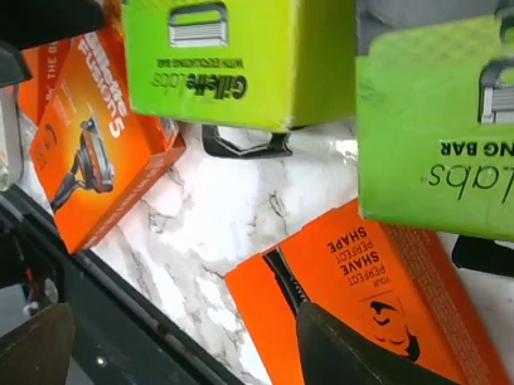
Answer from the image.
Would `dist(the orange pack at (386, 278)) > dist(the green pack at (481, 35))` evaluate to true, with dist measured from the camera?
Yes
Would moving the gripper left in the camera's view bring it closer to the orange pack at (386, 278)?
No
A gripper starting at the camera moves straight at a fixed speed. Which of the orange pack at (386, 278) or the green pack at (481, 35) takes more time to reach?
The orange pack
